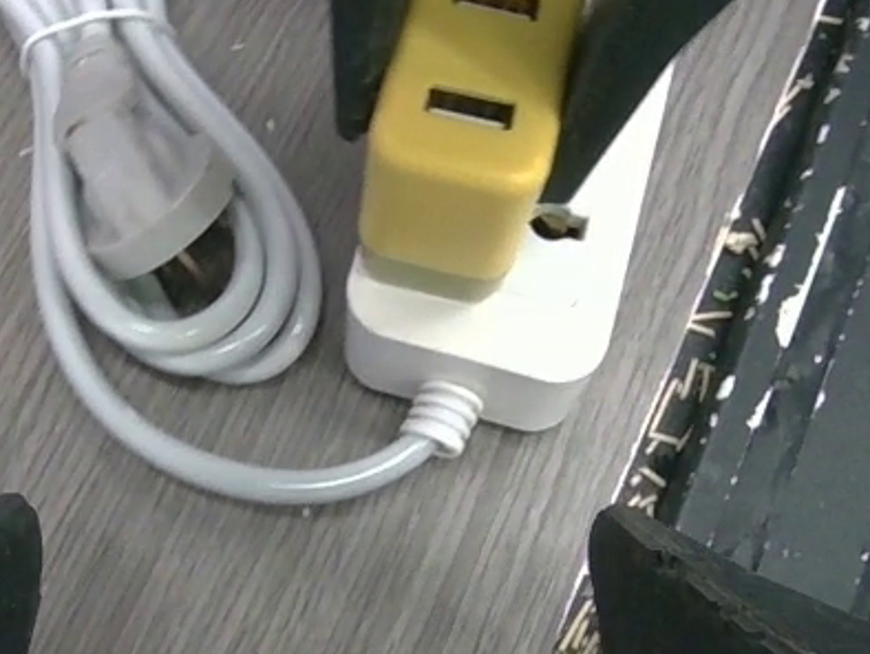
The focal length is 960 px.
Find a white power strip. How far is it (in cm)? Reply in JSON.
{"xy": [513, 347], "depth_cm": 17.2}
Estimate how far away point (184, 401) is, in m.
0.21
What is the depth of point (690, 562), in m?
0.11
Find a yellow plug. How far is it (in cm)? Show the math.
Position in the image: (469, 111)
Opposite edges: (380, 93), (556, 137)
Size in the image = √((556 - 380)² + (137 - 93)²) = 181 px
Real size ≈ 2.5 cm
Distance = focal length × real size / size in the image = 960 × 2.5 / 181 = 13.3 cm
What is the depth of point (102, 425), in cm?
21.1
